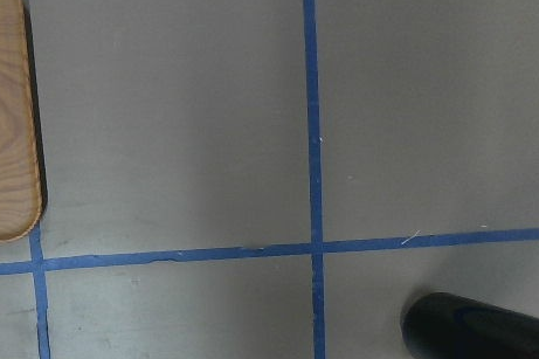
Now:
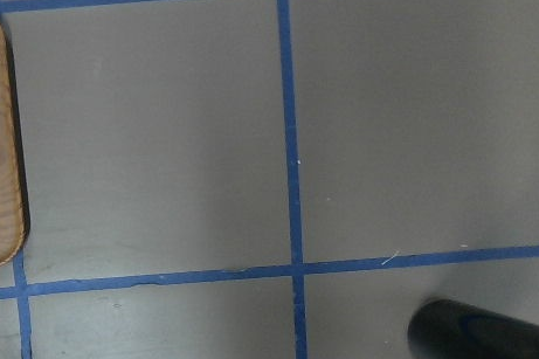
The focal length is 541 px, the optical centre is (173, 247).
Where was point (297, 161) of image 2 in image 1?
[319, 138]
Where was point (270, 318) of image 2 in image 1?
[288, 296]
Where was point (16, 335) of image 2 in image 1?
[33, 310]
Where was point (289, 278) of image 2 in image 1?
[308, 257]
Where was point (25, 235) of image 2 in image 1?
[42, 209]
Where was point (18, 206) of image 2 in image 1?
[35, 179]
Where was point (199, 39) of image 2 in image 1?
[223, 10]
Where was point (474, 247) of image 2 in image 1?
[493, 228]
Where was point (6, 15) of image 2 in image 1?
out of view
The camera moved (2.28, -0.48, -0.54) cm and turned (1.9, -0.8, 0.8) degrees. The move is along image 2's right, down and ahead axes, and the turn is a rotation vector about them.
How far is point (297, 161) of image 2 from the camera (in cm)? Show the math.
Same point in image 1: (319, 138)
Lens distortion: small
Corrected for the turn = (319, 138) rotated by (-1.9, 0.8, -0.8) degrees = (325, 154)
Parallax in x = 325 − 297 = 28 px
Pixels from centre = 325 − 173 = 152 px
Depth = (focal length × move right − pixels from centre × move ahead) / parallax = (541 × 2.28 − 152 × (-0.54)) / 28 = (1233.48 − (-82.08)) / 28 = 1315.56 / 28 = 47.0 cm
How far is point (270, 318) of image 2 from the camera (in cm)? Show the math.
Same point in image 1: (288, 296)
Lens distortion: small
Corrected for the turn = (288, 296) rotated by (-1.9, 0.8, -0.8) degrees = (297, 313)
Parallax in x = 297 − 270 = 27 px
Pixels from centre = 297 − 173 = 124 px
Depth = (focal length × move right − pixels from centre × move ahead) / parallax = (541 × 2.28 − 124 × (-0.54)) / 27 = (1233.48 − (-66.96)) / 27 = 1300.44 / 27 = 48.2 cm
